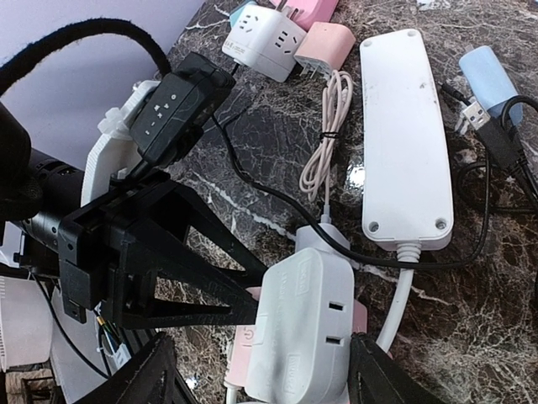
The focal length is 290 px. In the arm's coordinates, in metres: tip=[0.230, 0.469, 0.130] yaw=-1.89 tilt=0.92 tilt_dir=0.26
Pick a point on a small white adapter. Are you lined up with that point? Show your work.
Small white adapter: at (264, 39)
Going straight down, the gripper lands at: (286, 341)
Offset right in the picture ≈ -0.040 m
Offset up in the picture ≈ 0.222 m
Picture right, in the arm's axes = (cos(yaw), sin(yaw)) = (cos(-1.89), sin(-1.89)) = (-0.314, -0.949)
Picture up, in the arm's axes = (-sin(yaw), cos(yaw)) = (0.949, -0.314)
Move = offset right * picture right + offset up * picture up = -0.040 * (-0.314, -0.949) + 0.222 * (0.949, -0.314) = (0.223, -0.032) m
Target = tip + move = (0.230, 0.469) + (0.223, -0.032) = (0.453, 0.437) m
Distance to move = sqrt(0.223^2 + (-0.032)^2) = 0.225 m
Lined up (within 0.02 m)? 0.225 >= 0.02, so no
